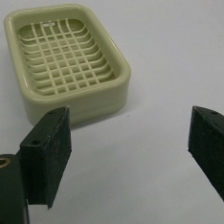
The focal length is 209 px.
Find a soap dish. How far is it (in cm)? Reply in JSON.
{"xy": [68, 61], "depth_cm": 18.7}
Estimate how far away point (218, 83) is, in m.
0.211
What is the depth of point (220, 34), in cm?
26.4
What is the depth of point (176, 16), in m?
0.280
